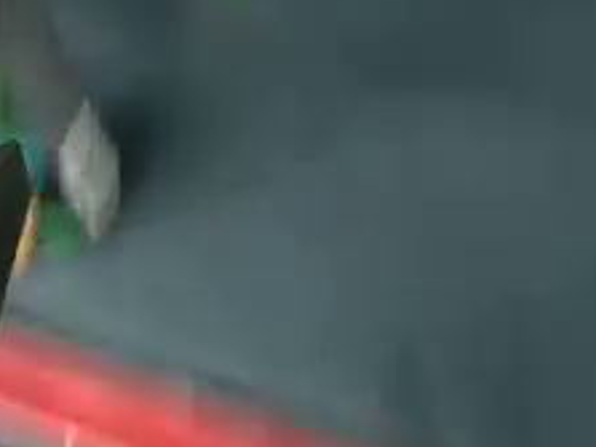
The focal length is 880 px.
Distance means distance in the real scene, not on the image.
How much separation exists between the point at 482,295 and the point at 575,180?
5.6cm

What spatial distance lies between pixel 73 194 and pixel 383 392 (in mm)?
118

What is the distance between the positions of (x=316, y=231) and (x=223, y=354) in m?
0.054

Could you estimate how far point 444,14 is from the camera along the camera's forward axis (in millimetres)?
349

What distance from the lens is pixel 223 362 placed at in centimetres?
27.7

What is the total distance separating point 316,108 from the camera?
33.1 cm

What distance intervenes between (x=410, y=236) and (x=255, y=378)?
70 mm

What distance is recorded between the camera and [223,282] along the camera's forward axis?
29.4 cm

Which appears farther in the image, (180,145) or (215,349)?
(180,145)

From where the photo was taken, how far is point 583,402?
0.841ft

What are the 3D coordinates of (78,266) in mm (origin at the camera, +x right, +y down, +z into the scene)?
(-77, 15, 304)

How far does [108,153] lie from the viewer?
303mm

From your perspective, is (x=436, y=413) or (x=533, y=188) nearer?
(x=436, y=413)

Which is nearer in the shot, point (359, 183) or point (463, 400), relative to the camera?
point (463, 400)

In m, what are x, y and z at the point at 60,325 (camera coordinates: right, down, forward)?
(-0.080, 0.034, 0.292)

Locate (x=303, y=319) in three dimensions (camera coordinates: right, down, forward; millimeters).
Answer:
(1, 31, 282)

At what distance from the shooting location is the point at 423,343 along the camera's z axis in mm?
272

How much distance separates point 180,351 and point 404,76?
0.444 ft

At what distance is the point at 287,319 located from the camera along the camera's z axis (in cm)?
28.3

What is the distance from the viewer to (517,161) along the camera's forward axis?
30.6 cm

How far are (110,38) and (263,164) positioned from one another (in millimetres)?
98
